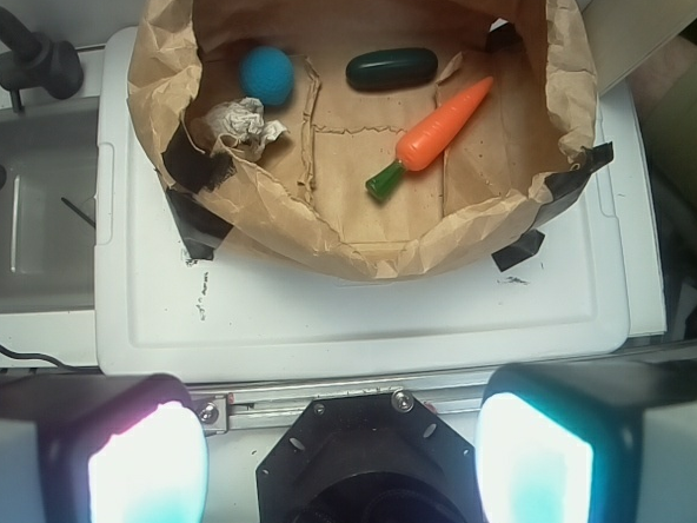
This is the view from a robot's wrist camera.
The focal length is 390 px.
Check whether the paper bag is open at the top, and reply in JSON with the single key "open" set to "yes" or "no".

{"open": "yes"}

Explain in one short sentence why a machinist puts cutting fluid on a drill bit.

It cools and lubricates the bit so that it cuts cleanly and lasts longer.

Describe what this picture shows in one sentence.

An open brown paper bag holding a toy carrot, a blue ball, a dark green oblong object and a crumpled wad sits on a white plastic surface, with parts of a gripper in the foreground.

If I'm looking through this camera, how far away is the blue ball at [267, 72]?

10.9 inches

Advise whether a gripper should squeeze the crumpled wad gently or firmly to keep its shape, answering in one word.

Gently

